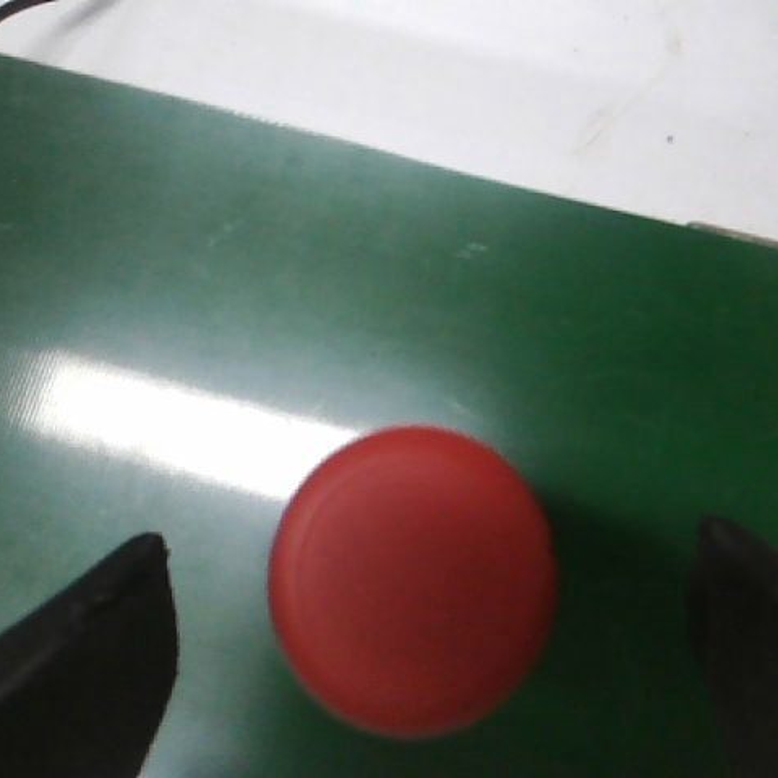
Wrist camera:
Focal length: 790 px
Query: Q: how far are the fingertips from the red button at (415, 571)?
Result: Roughly 1.7 centimeters
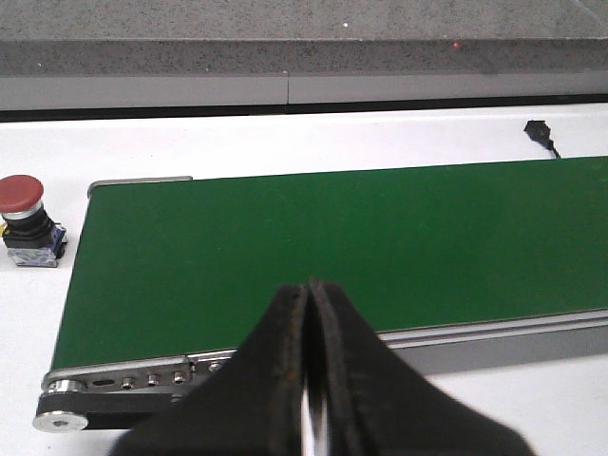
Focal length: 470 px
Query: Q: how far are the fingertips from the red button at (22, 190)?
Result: Roughly 32.0 centimeters
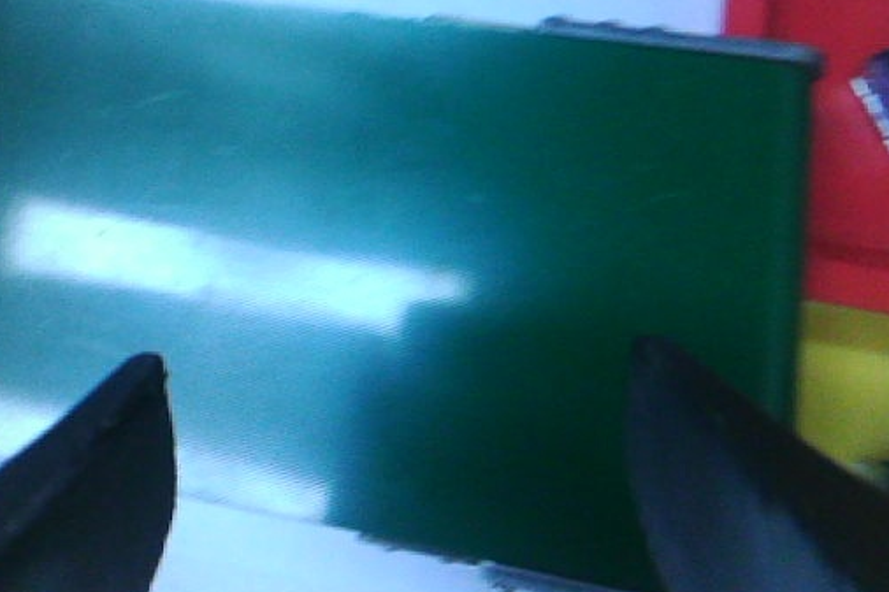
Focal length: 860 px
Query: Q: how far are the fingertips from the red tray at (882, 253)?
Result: Roughly 23.5 centimeters
